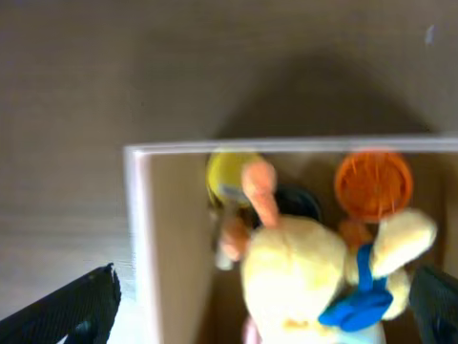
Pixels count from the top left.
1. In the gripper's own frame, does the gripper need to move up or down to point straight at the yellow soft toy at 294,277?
In the tool frame, the vertical direction toward the yellow soft toy at 294,277 is down.
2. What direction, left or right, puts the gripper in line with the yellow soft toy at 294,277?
Relative to the gripper, the yellow soft toy at 294,277 is on the right.
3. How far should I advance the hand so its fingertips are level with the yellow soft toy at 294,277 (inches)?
In the pointing direction, the distance still to close between the jaws and the yellow soft toy at 294,277 is 2.3 in.
